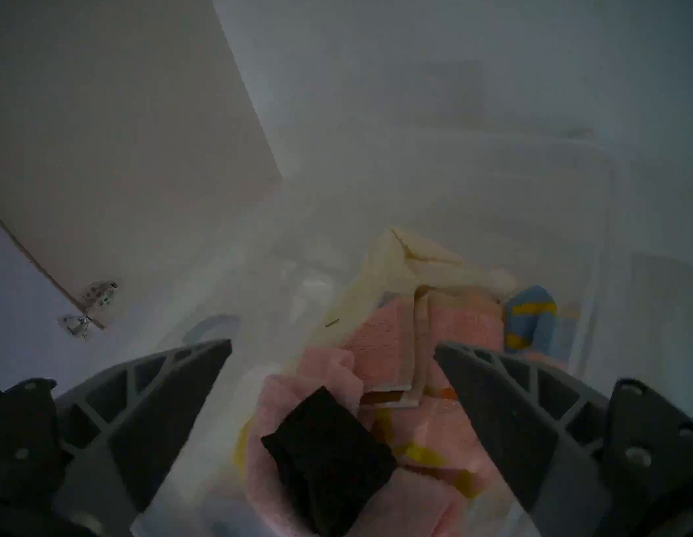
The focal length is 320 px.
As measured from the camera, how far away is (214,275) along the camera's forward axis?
61.0cm

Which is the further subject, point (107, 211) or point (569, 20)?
point (107, 211)

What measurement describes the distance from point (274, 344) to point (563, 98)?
0.507 m

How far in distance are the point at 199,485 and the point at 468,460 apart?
0.295m

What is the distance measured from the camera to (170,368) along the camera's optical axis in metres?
0.081

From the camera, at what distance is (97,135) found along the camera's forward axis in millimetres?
445

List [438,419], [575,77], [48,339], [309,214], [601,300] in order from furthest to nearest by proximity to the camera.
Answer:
1. [309,214]
2. [48,339]
3. [601,300]
4. [575,77]
5. [438,419]

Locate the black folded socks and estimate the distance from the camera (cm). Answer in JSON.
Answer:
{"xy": [327, 457], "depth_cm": 23.1}

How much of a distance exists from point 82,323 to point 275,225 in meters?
0.411

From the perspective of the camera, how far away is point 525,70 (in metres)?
0.358

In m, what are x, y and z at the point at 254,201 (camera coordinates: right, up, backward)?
(-0.219, 0.159, -0.745)

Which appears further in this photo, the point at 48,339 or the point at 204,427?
the point at 48,339

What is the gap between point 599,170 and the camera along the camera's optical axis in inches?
15.29

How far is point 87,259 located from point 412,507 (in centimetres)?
58.9

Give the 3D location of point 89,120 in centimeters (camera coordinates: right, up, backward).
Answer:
(-40.7, 23.2, -42.7)

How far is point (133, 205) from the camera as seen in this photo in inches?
20.77

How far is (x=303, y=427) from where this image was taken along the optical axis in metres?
0.248

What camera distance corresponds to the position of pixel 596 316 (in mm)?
377
